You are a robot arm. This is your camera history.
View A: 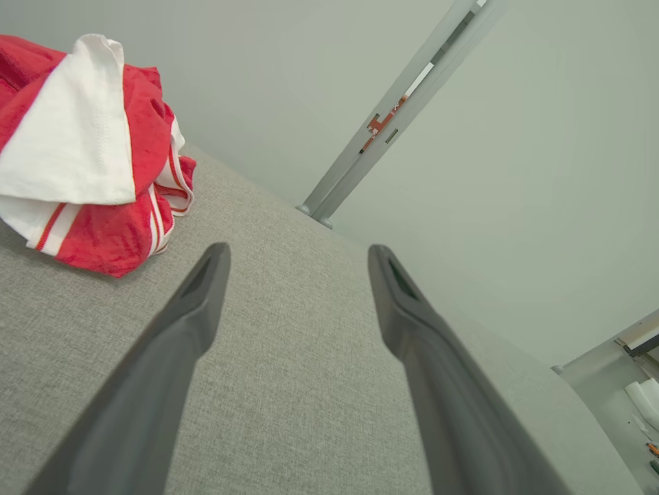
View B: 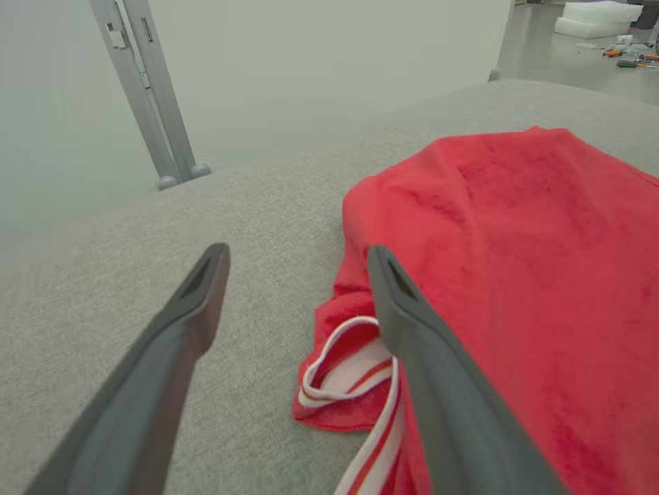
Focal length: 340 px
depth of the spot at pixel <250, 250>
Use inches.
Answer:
9.6 inches
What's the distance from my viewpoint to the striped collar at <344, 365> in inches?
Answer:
6.5 inches
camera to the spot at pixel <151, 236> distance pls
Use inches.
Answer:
10.5 inches
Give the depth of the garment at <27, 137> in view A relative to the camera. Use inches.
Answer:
6.5 inches
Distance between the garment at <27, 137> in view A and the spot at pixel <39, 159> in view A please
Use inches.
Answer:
0.5 inches
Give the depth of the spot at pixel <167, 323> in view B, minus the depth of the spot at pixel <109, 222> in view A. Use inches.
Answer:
-4.9 inches
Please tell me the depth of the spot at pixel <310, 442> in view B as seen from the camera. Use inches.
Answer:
6.0 inches
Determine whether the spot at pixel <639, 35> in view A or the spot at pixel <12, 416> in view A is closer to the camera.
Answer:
the spot at pixel <12, 416> in view A
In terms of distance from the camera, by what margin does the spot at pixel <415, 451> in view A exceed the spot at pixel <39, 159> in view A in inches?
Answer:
4.4 inches
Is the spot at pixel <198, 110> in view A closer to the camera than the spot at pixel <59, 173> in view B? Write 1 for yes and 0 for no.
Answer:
0
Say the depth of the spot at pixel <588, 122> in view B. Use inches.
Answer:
16.0 inches
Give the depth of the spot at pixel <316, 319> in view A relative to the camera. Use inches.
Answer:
12.3 inches
